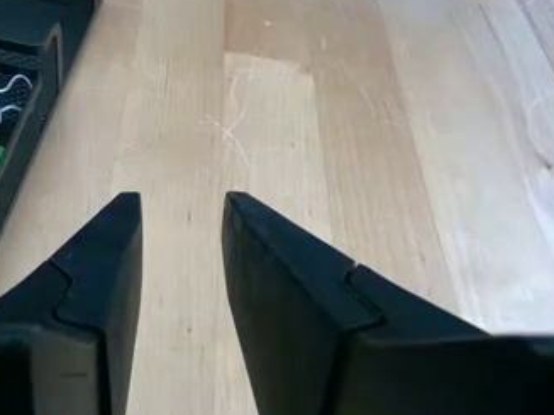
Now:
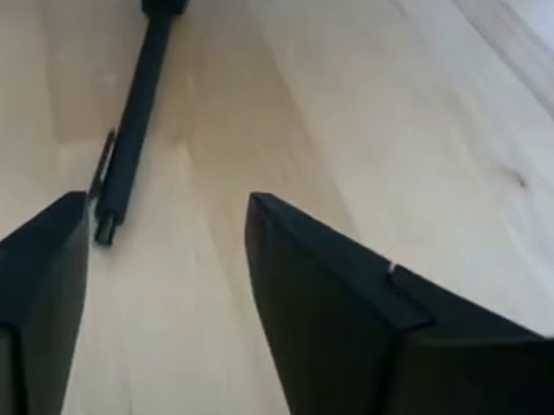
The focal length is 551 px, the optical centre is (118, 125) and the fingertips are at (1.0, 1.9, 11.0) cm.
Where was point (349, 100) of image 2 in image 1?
[438, 86]
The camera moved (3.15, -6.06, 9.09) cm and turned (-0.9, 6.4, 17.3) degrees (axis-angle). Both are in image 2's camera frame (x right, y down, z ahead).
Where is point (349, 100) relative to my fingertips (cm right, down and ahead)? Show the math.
Same point in image 1: (438, 86)
Lens distortion: small
Without the rotation = (438, 86) rotated by (0.9, -6.4, -17.3) degrees = (336, 0)
Parallax in y = 0 - 100 = -100 px
Pixels from centre = 0 - 125 = -125 px
Depth = (focal length × move down - pixels from centre × move ahead) / parallax = (551 × (-6.06) - (-125) × 9.09) / (-100) = (-3339.06 - (-1136.25)) / (-100) = -2202.81 / (-100) = 22.0 cm
Right of the camera = (x - centre x) × depth / focal length = (349 - 118) × 22.0 / 551 = 9.2 cm
Down from the camera = (y - centre y) × depth / focal length = (100 - 125) × 22.0 / 551 = -1.0 cm
Offset = (right, down, depth) - fingertips = (9.2, -1.0, 22.0) - (1.0, 1.9, 11.0) = (8.2, -2.9, 11.0) cm
Would the fingertips close on that exact spot? no
